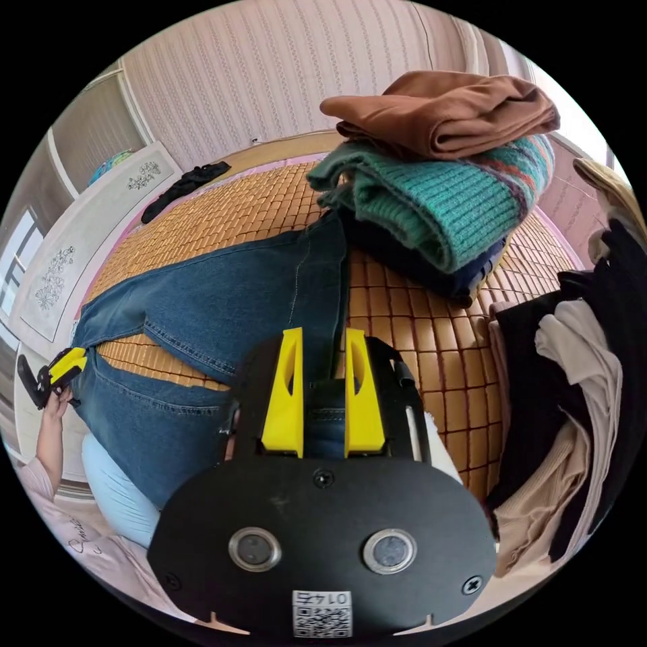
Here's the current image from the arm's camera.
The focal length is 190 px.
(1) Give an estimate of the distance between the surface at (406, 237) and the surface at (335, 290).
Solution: 10.8 centimetres
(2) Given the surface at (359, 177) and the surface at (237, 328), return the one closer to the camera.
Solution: the surface at (359, 177)
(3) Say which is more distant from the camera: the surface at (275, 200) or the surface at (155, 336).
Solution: the surface at (275, 200)
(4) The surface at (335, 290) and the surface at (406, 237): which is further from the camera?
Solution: the surface at (335, 290)
